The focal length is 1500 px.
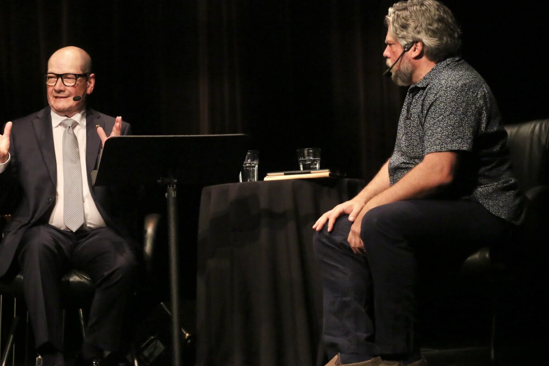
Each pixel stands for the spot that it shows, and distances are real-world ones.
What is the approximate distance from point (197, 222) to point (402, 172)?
3.01 m

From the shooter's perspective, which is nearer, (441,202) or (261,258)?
(441,202)

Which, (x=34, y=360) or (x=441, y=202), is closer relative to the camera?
(x=441, y=202)

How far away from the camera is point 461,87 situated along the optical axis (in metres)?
4.96

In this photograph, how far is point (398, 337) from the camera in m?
4.76

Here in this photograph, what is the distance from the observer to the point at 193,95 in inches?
329

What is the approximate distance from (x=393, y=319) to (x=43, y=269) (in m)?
1.71

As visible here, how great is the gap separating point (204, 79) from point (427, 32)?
3170mm

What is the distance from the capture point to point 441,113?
4.92 metres

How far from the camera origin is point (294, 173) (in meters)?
6.13

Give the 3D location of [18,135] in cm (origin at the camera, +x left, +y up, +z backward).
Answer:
(116, 22, -675)

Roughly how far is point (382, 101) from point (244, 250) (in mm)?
2382

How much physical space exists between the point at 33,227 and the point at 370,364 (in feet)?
6.33

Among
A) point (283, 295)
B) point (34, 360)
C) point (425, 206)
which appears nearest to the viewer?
point (425, 206)

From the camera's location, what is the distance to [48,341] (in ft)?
18.8

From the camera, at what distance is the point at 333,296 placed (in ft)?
17.4

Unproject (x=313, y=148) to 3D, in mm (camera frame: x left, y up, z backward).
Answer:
(-195, 173, -7444)

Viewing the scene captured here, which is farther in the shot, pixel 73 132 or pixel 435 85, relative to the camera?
pixel 73 132

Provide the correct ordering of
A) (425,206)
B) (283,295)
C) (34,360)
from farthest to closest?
(34,360)
(283,295)
(425,206)

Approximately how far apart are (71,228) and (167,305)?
1314 millimetres

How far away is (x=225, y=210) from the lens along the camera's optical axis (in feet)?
20.3

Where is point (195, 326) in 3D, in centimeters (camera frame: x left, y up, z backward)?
(41, -74, -772)

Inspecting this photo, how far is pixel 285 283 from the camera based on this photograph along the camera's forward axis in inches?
235
